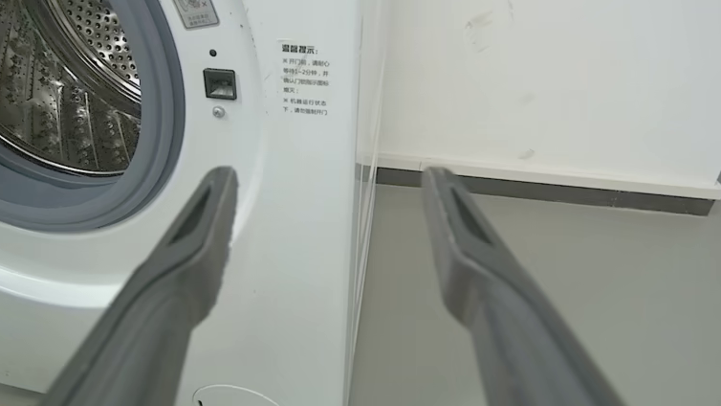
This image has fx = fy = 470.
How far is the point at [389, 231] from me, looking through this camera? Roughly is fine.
approx. 93 cm

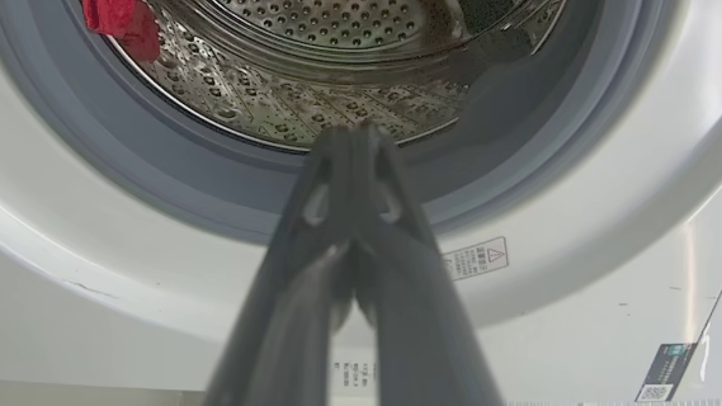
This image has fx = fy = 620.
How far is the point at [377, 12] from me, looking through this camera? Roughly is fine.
approx. 70 cm

